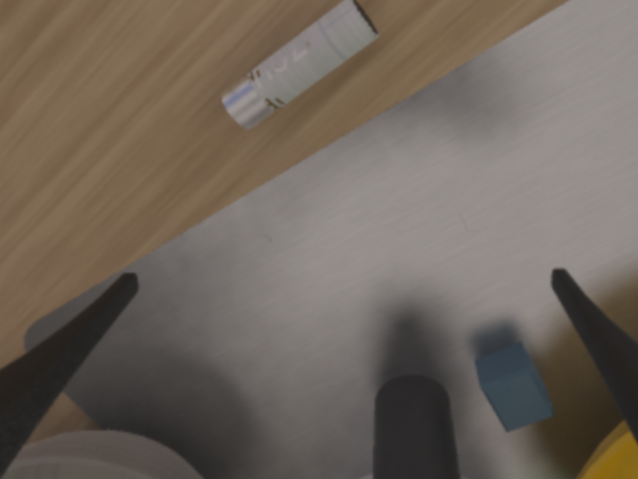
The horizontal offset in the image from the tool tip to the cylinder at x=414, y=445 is 2.2 centimeters right.
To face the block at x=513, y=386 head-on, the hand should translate 5.8 centimeters right and 6.7 centimeters down.
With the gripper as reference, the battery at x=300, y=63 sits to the left.
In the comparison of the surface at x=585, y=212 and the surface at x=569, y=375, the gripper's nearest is the surface at x=585, y=212.
